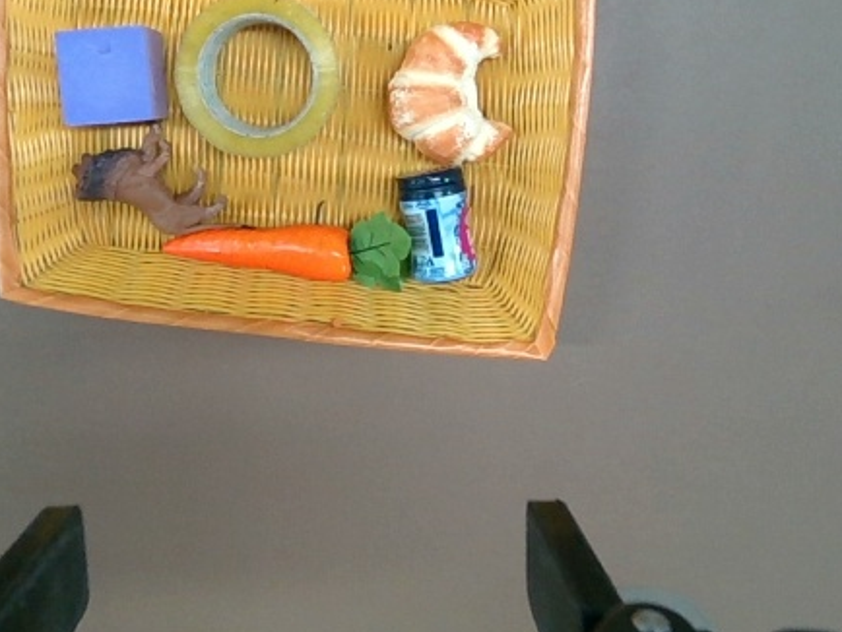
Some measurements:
Query: If the goal is to get the tape nearer the photo's vertical midline, should I tap its left or right side?
Result: left
Query: Which way must the camera pan, right or left, for the tape to arrive at the middle of the frame?
Result: left
